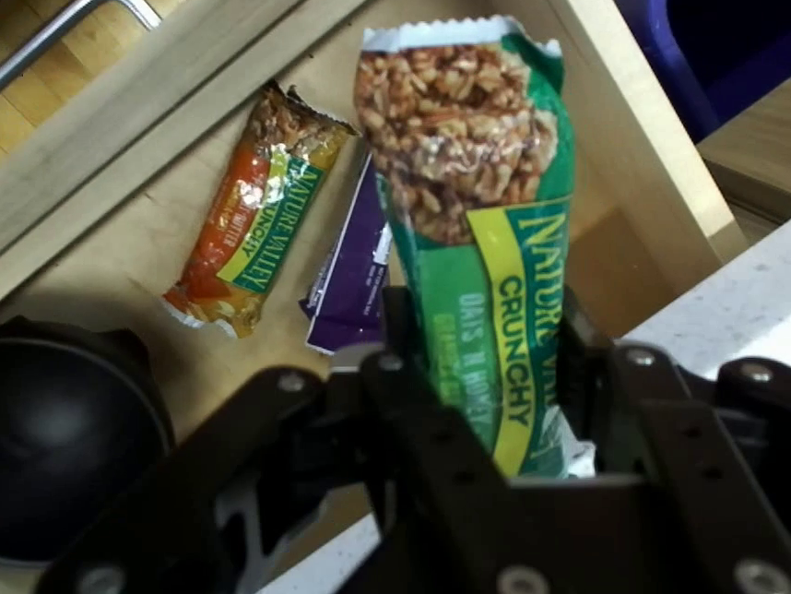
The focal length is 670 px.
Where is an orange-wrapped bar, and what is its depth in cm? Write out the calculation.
Position in the image: (260, 219)
Edge pixels: (198, 326), (310, 106)
Apparent size = √((310 - 198)² + (326 - 106)²) = 247 px
Physical size ≈ 11.7 cm
Distance from the camera = focal length × physical size / apparent size = 670 × 11.7 / 247 = 31.7 cm
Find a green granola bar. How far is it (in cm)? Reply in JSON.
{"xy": [481, 246], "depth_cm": 13.3}
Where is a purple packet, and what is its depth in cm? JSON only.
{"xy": [357, 273], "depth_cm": 31.1}
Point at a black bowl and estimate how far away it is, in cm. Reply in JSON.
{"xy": [27, 441], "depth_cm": 34.0}
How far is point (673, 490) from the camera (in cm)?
8.4
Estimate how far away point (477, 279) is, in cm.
13.6
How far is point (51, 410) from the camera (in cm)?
33.7
